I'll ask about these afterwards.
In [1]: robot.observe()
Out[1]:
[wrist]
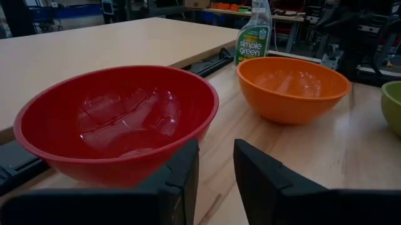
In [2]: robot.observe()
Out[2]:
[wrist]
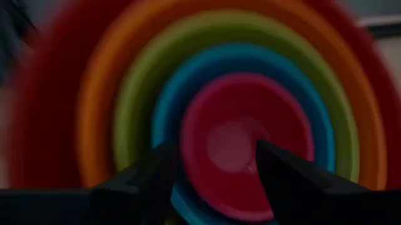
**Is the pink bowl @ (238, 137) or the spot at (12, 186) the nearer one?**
the spot at (12, 186)

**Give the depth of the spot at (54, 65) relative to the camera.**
0.119 metres

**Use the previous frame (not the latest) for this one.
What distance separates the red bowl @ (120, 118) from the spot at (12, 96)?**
0.255 metres

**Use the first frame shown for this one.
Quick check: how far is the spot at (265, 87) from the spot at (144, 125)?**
0.313 metres

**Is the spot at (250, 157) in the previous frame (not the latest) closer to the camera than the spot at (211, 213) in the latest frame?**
yes

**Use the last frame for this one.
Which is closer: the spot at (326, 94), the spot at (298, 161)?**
the spot at (298, 161)

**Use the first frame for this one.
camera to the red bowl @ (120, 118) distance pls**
0.370 metres

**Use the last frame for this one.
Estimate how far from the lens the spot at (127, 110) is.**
0.133 metres

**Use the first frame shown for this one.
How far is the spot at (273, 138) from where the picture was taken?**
0.404 metres

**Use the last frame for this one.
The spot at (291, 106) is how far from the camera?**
0.184 metres

